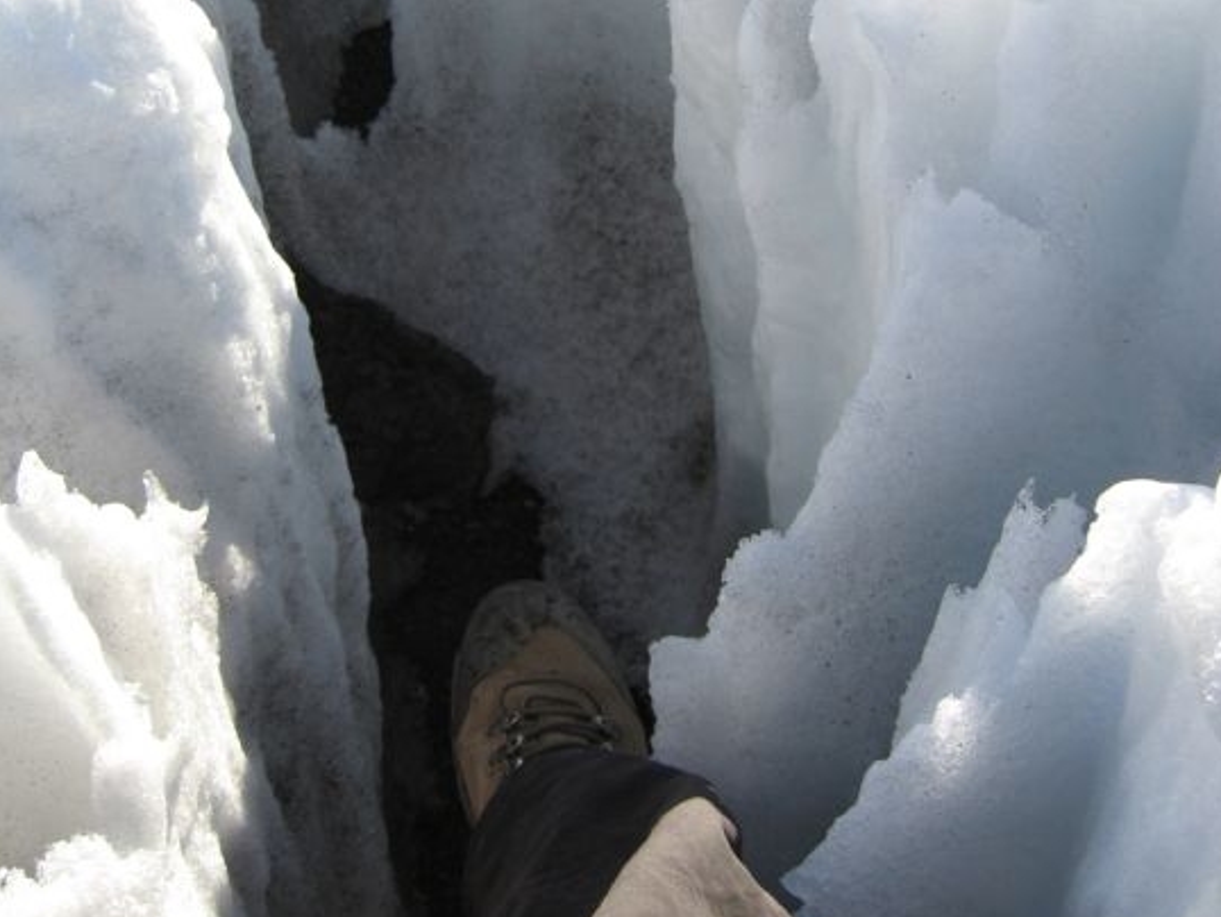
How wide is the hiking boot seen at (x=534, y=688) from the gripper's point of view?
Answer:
12.0 cm.
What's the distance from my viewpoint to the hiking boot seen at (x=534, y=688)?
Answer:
137.5 cm.
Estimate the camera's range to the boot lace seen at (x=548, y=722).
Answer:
134.4 cm.
